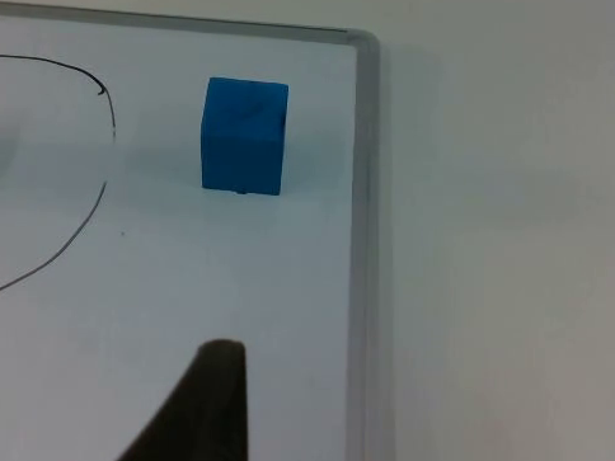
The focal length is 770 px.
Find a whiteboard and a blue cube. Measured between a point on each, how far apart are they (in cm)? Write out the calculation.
Whiteboard: at (45, 374), depth ≈ 39.8 cm
Blue cube: at (245, 111), depth ≈ 45.3 cm
Offset across the image ≈ 17.2 cm
Depth offset = 45.3 - 39.8 = 5.5 cm
Straight-line distance = √(offset across the image² + depth offset²) = √(17.2² + 5.5²) = 18.1 cm
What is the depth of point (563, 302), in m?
0.438
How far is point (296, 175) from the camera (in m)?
0.491
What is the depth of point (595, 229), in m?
0.474
